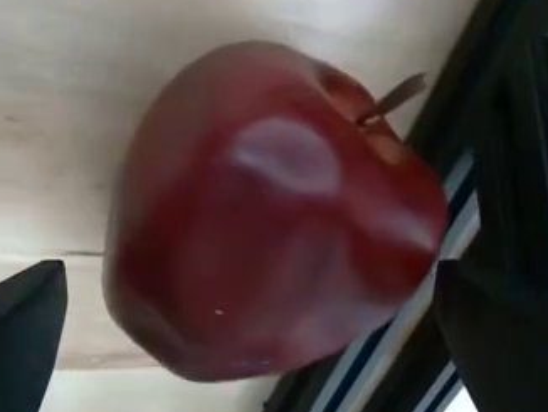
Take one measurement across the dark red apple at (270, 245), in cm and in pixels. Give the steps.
Actual size: about 6.8 cm
Edges: (240, 379), (314, 60)
Size in pixels = sqrt((314 - 240)^2 + (379 - 60)^2) = 327 px
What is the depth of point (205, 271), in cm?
9.9
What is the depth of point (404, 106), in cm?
16.2
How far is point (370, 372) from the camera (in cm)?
20.4
